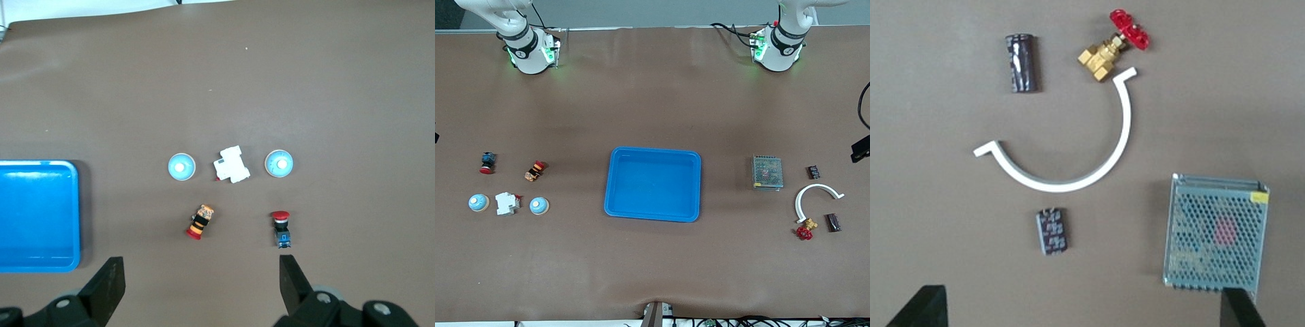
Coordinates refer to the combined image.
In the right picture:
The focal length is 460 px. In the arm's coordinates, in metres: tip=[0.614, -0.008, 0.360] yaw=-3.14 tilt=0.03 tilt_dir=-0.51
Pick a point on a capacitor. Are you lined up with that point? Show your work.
Capacitor: pixel (1021, 64)
Going straight down, the gripper lands at: (1112, 167)
Offset right in the picture ≈ -0.095 m
Offset up in the picture ≈ 0.117 m
Picture right, in the arm's axes = (cos(yaw), sin(yaw)) = (cos(-3.14), sin(-3.14)) = (-1.000, -0.002)
Picture up, in the arm's axes = (-sin(yaw), cos(yaw)) = (0.002, -1.000)
Move = offset right * picture right + offset up * picture up = -0.095 * (-1.000, -0.002) + 0.117 * (0.002, -1.000) = (0.095, -0.117) m
New position = tip + move = (0.614, -0.008) + (0.095, -0.117) = (0.709, -0.125) m
Distance to move = sqrt(0.095^2 + (-0.117)^2) = 0.151 m
Lined up (within 0.02 m)? 0.151 >= 0.02, so no
